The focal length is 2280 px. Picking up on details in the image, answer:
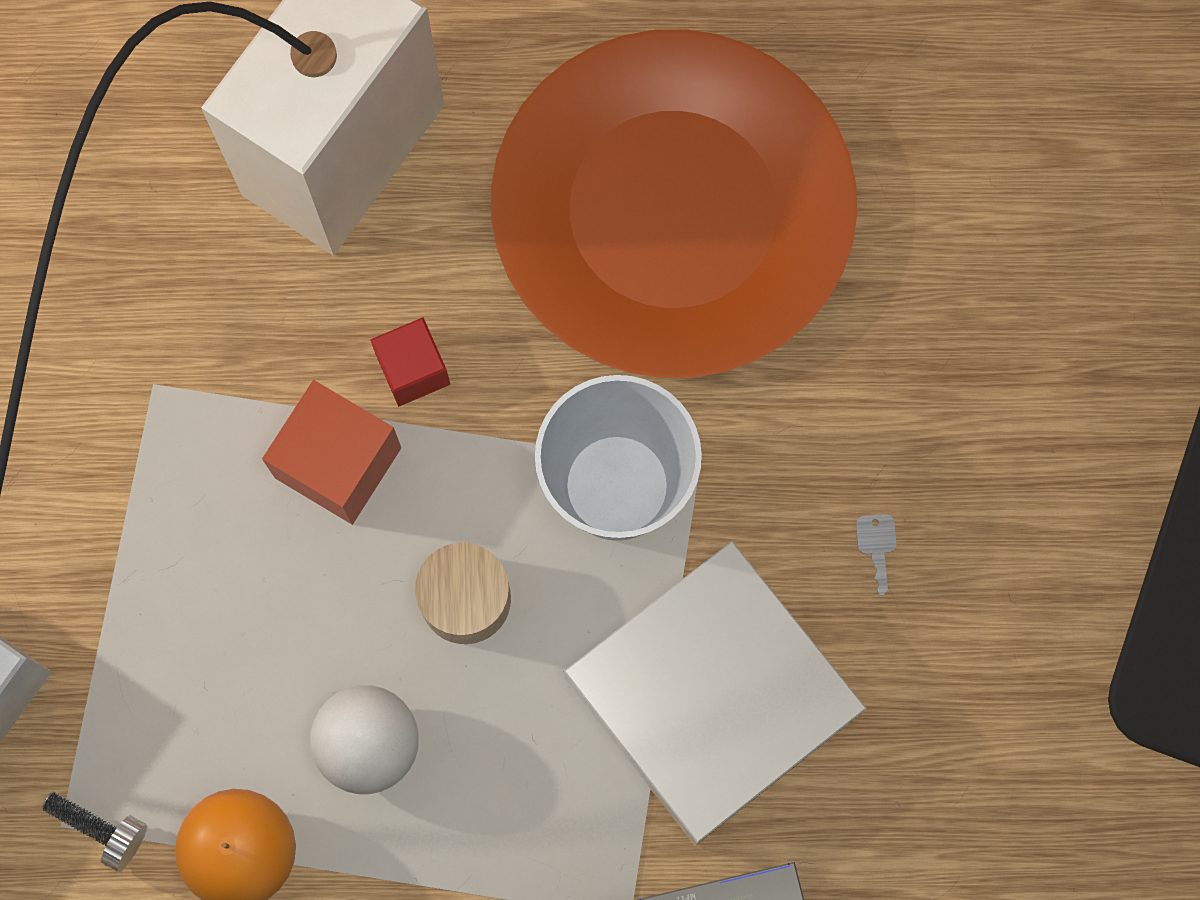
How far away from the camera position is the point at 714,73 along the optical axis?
1293 millimetres

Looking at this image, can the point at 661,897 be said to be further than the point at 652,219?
No

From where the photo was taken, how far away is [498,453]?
4.119 feet

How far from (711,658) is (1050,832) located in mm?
205

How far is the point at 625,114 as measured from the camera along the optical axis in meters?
1.295

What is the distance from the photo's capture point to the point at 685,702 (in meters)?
1.193

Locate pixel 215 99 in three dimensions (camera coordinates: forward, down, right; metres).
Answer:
(1.154, -0.178, -0.195)

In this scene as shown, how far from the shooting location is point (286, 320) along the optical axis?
50.15 inches

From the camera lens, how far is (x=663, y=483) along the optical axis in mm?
1248

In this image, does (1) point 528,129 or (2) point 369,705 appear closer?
(2) point 369,705

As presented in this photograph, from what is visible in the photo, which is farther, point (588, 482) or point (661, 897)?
point (588, 482)

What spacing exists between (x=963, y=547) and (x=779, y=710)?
0.144 m

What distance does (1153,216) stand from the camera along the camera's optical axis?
4.225 ft

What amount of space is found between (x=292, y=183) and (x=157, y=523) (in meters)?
0.208

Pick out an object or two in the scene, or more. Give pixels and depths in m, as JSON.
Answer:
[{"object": "ball", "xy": [364, 739], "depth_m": 1.165}, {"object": "key", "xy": [877, 544], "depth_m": 1.243}]

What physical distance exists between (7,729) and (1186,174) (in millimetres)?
723

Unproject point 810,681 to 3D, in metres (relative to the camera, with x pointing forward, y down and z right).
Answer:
(1.195, 0.122, 0.111)

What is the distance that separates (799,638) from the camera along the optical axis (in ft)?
3.937
